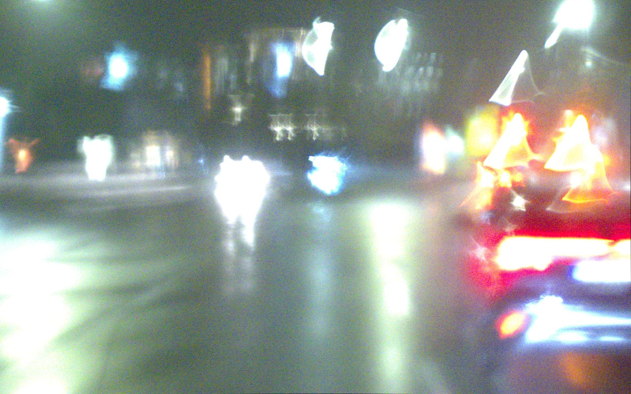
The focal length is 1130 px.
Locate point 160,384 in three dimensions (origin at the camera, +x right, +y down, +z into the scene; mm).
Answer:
(-1117, 1396, 8232)

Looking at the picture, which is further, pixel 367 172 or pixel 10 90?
pixel 367 172

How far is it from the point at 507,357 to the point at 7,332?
17.7 ft

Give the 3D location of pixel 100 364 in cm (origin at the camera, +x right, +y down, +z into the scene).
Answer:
(-176, 140, 928)

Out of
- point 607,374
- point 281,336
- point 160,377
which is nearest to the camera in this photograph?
point 607,374

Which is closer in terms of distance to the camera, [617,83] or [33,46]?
[617,83]

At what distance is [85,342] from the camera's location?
1030 centimetres

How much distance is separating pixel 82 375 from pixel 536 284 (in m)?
3.62

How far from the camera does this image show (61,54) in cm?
4670

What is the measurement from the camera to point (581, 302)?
7409mm

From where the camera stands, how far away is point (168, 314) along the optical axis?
12524 mm

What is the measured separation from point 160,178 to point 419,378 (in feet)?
232

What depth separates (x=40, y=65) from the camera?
45.9 meters

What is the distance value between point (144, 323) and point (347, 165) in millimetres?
44309

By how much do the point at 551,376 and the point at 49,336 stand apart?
204 inches

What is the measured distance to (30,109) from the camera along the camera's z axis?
4620 cm

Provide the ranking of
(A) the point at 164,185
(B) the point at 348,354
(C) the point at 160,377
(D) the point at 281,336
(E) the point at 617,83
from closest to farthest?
1. (C) the point at 160,377
2. (B) the point at 348,354
3. (D) the point at 281,336
4. (E) the point at 617,83
5. (A) the point at 164,185

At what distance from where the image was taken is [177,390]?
8.23m

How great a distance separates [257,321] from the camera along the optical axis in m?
11.9

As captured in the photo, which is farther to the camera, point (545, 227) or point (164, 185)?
point (164, 185)

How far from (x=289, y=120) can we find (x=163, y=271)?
127 feet

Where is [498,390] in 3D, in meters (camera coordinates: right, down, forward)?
(1.21, 1.29, 7.37)

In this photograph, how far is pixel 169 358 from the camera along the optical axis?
378 inches
